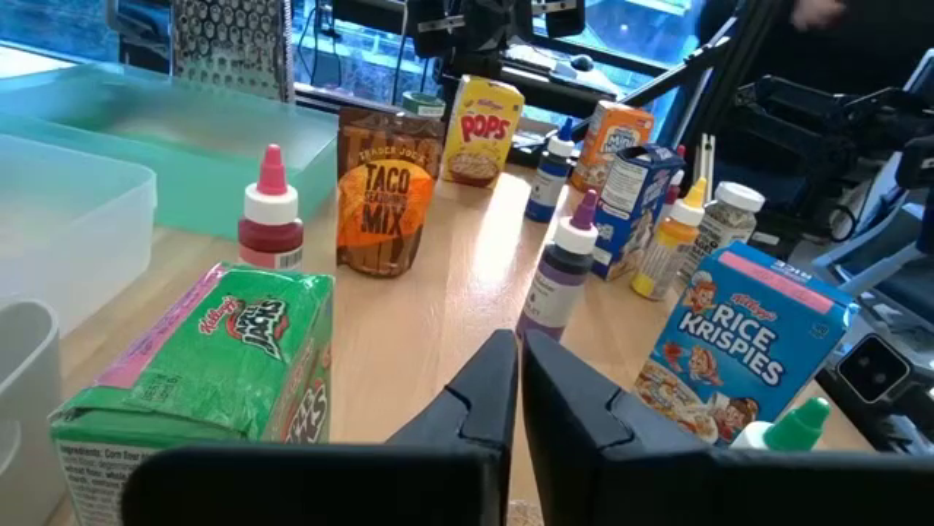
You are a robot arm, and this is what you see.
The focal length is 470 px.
Looking at the green cereal box located at (222, 377), you'd find the gripper off to the right in this shot.
In order to be centred horizontally, the red-capped bottle would have to be shifted to the right.
In this shot, the vertical image direction of the red-capped bottle with respect to the green cereal box located at (222, 377) is up.
the red-capped bottle is the destination; in depth from the camera, the green cereal box located at (222, 377) goes farther
